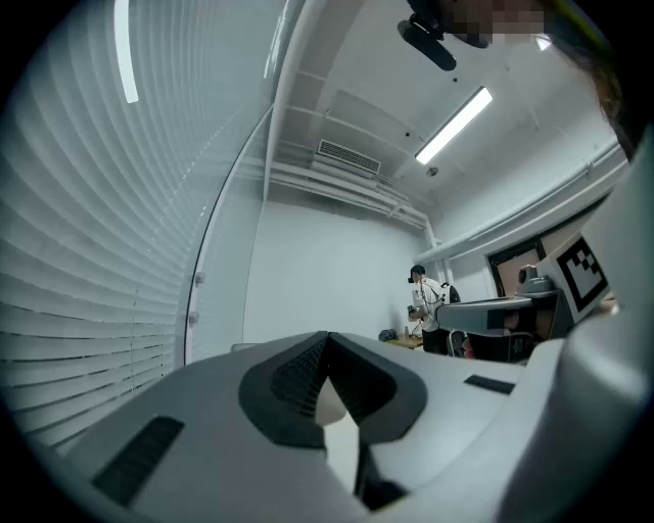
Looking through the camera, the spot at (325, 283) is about 78.4 inches away.
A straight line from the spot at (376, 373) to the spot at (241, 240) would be 44.8 inches long.
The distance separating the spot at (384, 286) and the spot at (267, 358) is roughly 98.3 inches.
